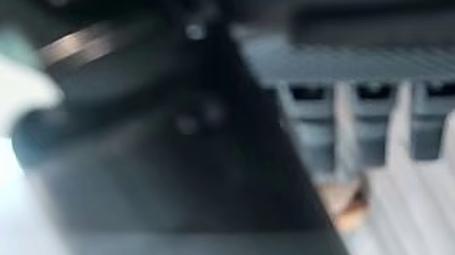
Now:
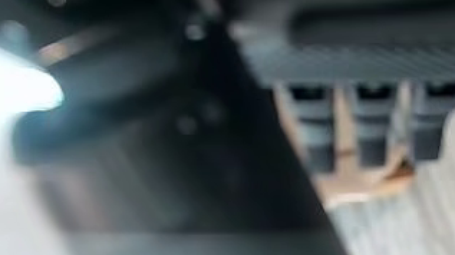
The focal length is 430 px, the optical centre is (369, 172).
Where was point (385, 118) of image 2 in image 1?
on the gripper
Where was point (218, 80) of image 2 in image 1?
on the gripper
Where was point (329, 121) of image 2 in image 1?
on the gripper
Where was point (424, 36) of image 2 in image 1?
on the gripper
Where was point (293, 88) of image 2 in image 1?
on the gripper
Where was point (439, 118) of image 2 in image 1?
on the gripper
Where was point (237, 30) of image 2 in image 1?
on the gripper
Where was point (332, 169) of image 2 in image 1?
on the gripper
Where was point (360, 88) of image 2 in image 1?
on the gripper
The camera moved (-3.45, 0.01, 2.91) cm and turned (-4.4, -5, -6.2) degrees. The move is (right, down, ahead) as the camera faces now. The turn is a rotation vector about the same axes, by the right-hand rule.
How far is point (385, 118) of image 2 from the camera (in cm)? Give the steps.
In image 1: it moves with the camera, so can't triangulate
Depth ~ 15.5 cm
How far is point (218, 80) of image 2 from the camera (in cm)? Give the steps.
In image 1: it moves with the camera, so can't triangulate
Depth ~ 6.6 cm
